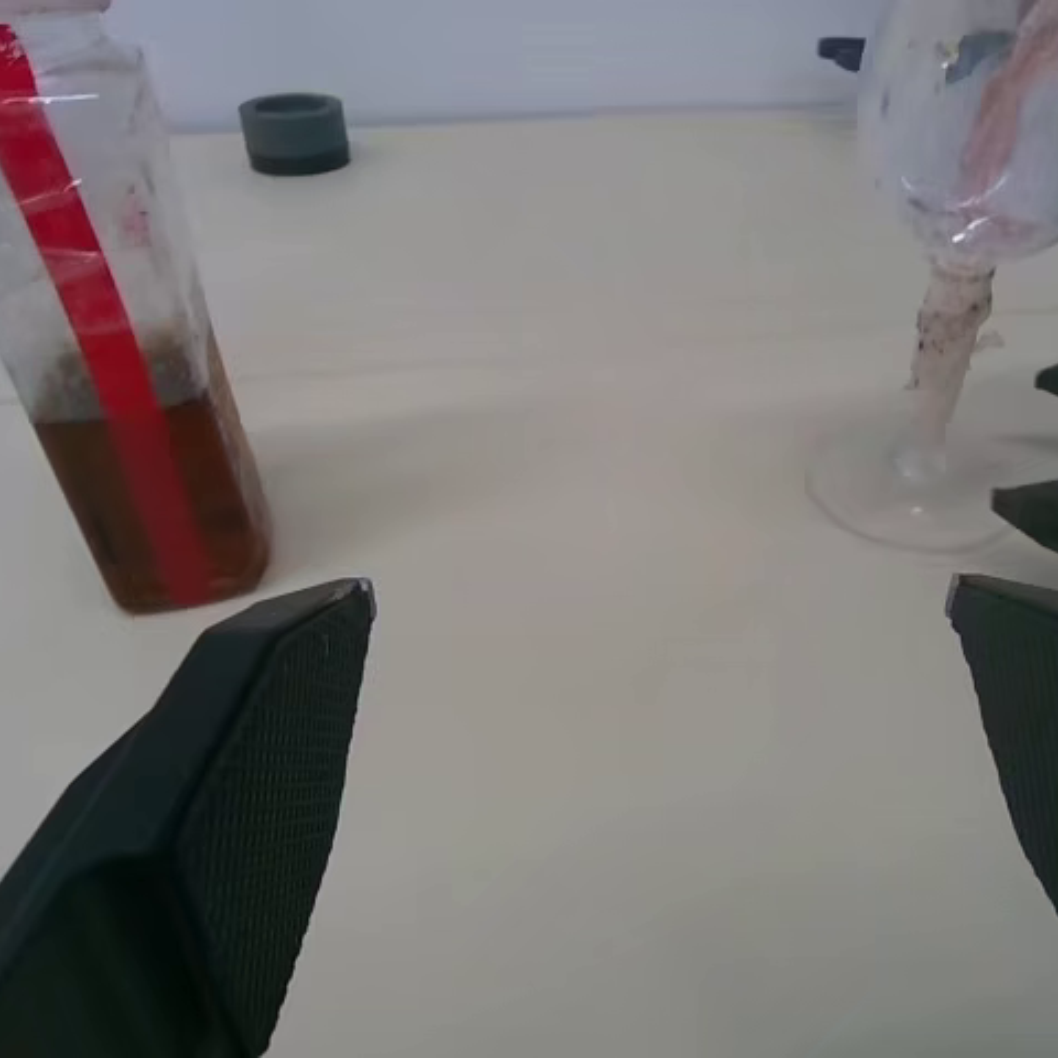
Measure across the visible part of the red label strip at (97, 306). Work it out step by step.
True size ≈ 1.2 cm
Endpoints: (68, 318), (119, 298)
Apparent size = sqrt((119 - 68)^2 + (318 - 298)^2) = 55 px
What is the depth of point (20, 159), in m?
0.170
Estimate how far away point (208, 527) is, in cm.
23.1
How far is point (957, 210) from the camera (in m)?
0.217
